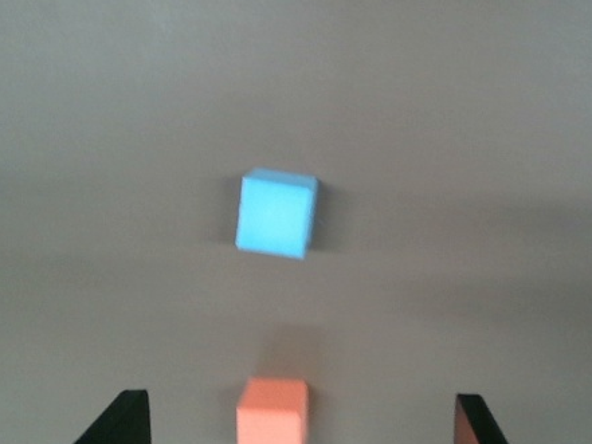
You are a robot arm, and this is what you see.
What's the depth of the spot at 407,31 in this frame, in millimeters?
Looks like 451 mm.

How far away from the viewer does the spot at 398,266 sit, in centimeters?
Somewhere near 50.6 cm.

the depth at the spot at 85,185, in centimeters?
The camera is 52.5 cm from the spot at 85,185.

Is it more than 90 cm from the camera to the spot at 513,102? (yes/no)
no

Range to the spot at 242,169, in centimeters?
Roughly 50.2 cm.

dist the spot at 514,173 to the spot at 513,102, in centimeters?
It comes to 6.6 cm.

